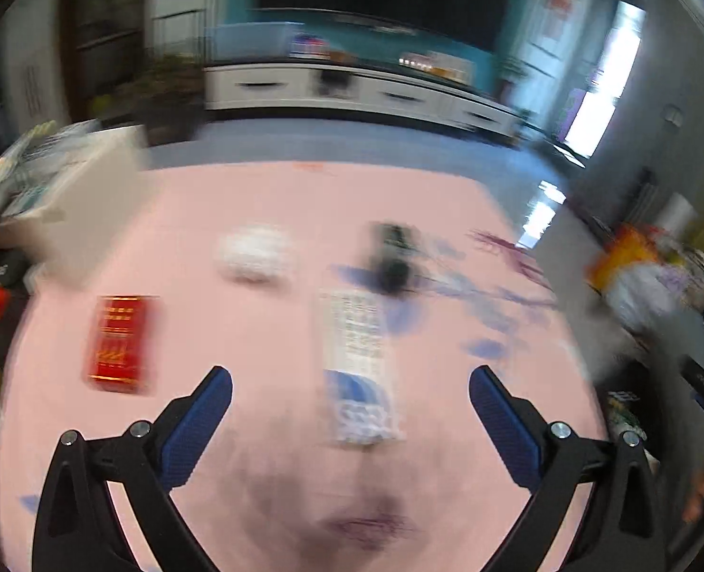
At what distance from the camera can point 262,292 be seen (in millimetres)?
273

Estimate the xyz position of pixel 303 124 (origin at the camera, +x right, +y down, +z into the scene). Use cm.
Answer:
(-28.2, -95.0, 151.6)

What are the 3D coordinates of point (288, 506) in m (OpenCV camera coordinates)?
(-0.045, 0.158, 0.162)

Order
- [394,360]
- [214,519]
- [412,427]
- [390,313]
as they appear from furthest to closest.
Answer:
[390,313], [394,360], [412,427], [214,519]

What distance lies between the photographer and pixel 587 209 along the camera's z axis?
5.205 feet

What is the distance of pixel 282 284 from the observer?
0.282 m

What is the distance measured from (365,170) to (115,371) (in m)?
0.424

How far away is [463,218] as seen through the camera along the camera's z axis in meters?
0.405

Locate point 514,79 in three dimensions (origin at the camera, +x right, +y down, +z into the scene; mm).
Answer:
(1253, -1585, 1562)

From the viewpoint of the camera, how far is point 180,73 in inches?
45.69

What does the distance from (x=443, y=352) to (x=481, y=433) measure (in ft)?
0.282

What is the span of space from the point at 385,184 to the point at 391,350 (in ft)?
0.887

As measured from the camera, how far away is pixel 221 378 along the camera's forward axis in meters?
0.097

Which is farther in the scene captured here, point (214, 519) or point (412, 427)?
point (412, 427)

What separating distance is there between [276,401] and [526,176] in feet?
6.859

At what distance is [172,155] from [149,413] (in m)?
1.466

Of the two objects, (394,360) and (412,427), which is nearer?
(412,427)

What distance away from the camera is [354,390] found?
0.207m

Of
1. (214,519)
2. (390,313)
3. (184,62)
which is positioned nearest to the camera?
(214,519)

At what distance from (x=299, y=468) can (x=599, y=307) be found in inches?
55.70

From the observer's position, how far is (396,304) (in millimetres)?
288

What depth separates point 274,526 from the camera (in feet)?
0.493

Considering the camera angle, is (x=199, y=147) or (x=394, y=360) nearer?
(x=394, y=360)
